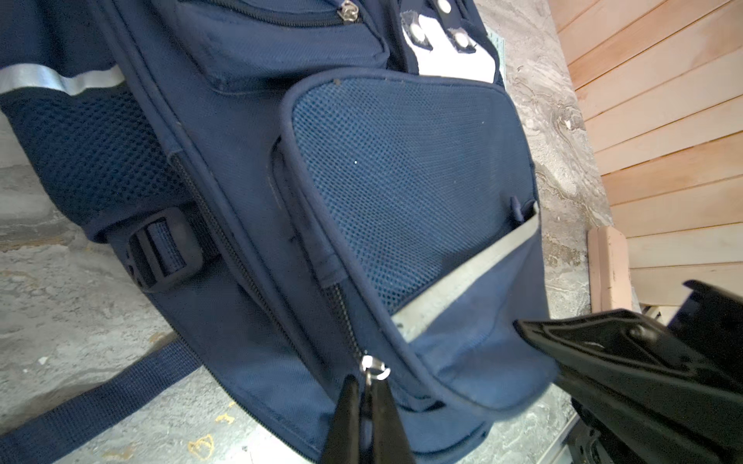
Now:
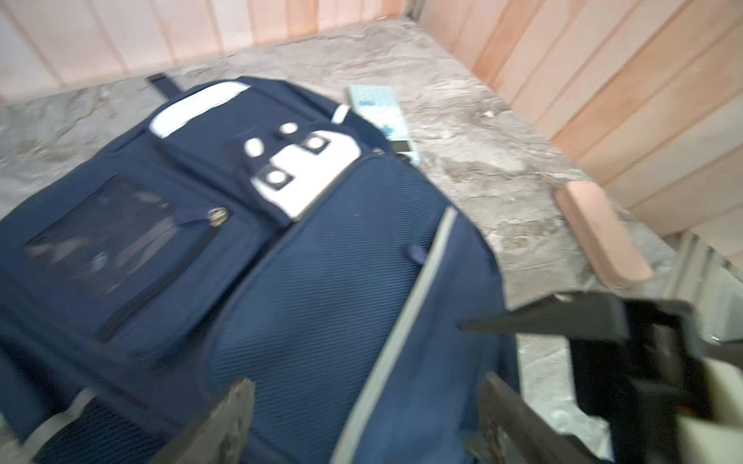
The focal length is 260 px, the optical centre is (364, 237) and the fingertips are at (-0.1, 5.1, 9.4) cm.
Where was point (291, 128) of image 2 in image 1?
[445, 7]
